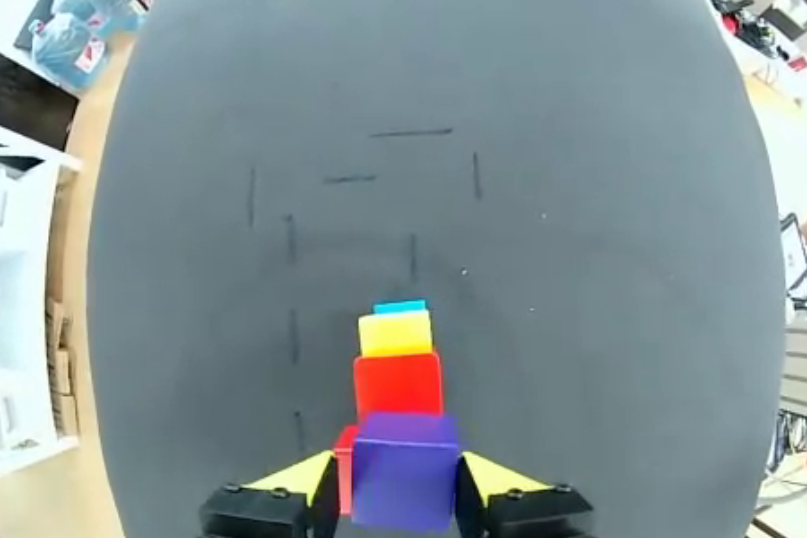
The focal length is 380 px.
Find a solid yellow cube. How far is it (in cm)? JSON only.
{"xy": [388, 332], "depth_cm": 16.1}
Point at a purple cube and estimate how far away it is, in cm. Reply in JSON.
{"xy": [404, 468], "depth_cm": 9.9}
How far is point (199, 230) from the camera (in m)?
0.26
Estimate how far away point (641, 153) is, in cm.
23.7
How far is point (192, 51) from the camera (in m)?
0.26
